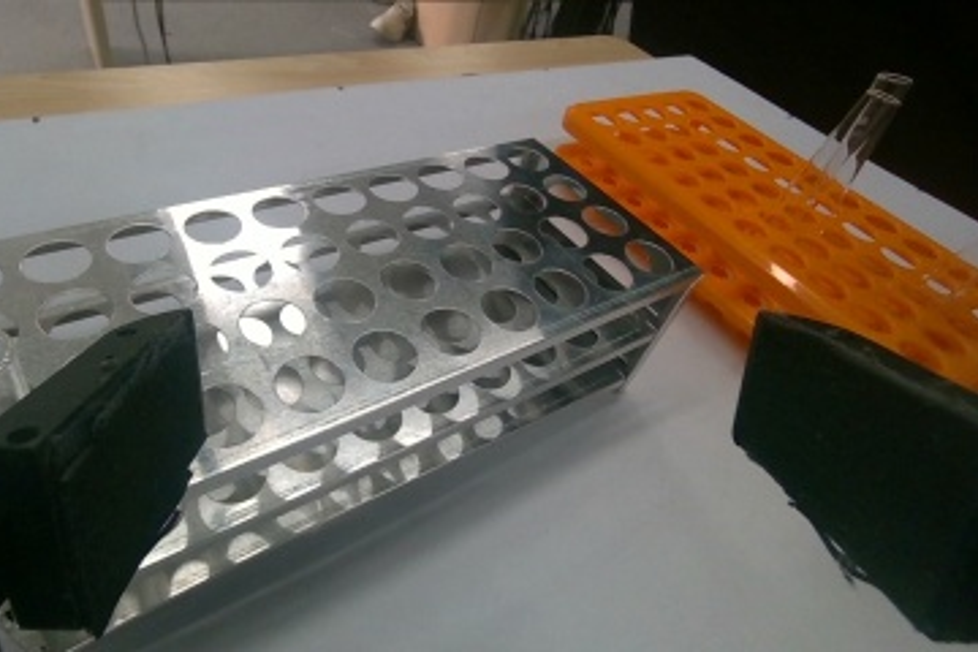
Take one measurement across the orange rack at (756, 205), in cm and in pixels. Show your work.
Actual span ≈ 9.3 cm
Opposite edges: (726, 326), (820, 177)
Apparent span = √((820 − 726)² + (326 − 177)²) = 176 px
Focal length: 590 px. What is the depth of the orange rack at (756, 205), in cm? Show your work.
Distance from the camera = focal length × actual span ÷ apparent span = 590 × 9.3 ÷ 176 = 31.2 cm
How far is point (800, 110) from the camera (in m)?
1.067
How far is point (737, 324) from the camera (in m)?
0.299
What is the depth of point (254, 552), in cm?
18.2
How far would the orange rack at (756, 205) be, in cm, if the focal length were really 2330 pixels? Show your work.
Distance from the camera = focal length × actual span ÷ apparent span = 2330 × 9.3 ÷ 176 = 123.1 cm
